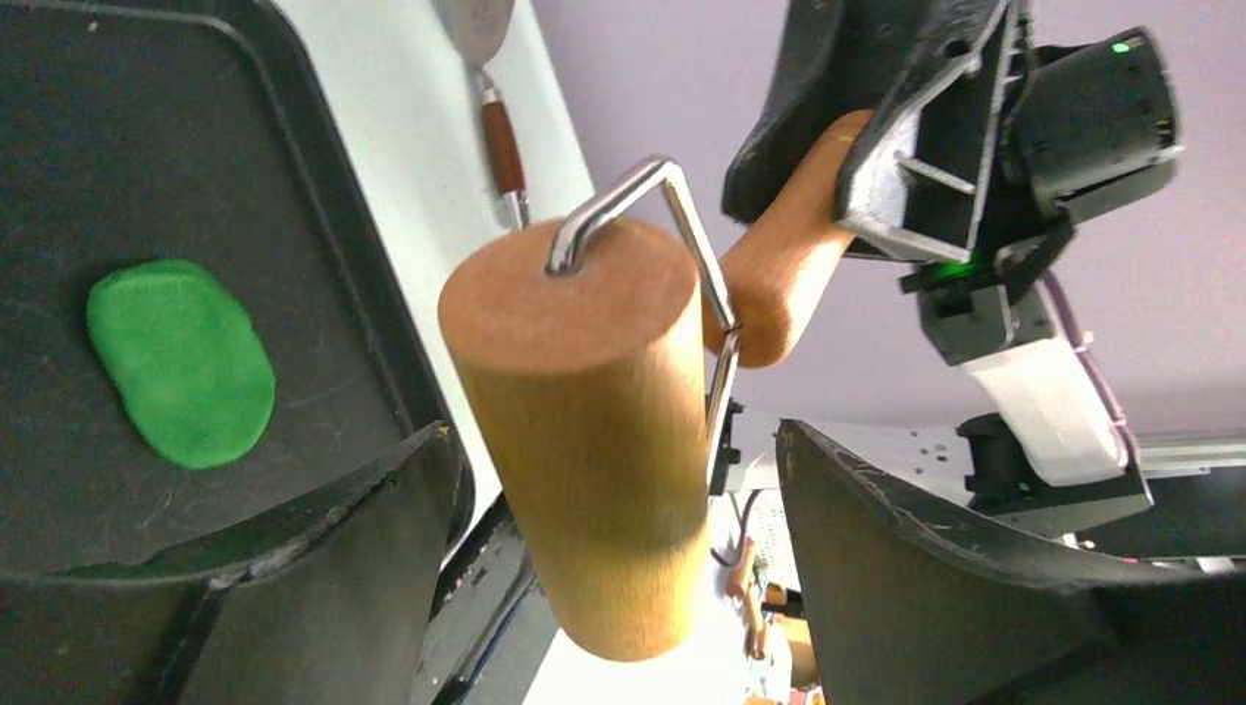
Can the hand, opened 2cm, get around the wooden roller at 578,356?
a. No
b. Yes
a

Quick one: the wooden roller at 578,356 or the black tray, which is farther out from the camera?
a. the wooden roller
b. the black tray
b

How far is the brown handle at 780,260 from me, looking through this camera?
a. 16cm
b. 36cm
c. 10cm
d. 24cm
a

